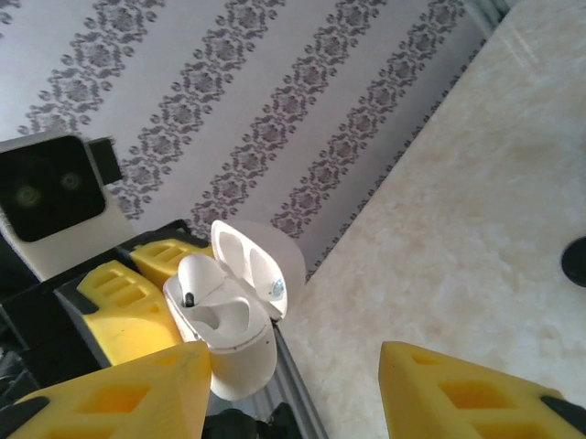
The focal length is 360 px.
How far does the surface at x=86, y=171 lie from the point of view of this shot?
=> 16.9 cm
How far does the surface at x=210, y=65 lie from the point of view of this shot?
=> 56.0 cm
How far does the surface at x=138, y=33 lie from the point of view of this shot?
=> 51.6 cm
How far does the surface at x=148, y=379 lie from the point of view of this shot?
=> 7.0 cm
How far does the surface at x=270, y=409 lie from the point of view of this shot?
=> 56.8 cm
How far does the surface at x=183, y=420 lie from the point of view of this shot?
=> 7.3 cm
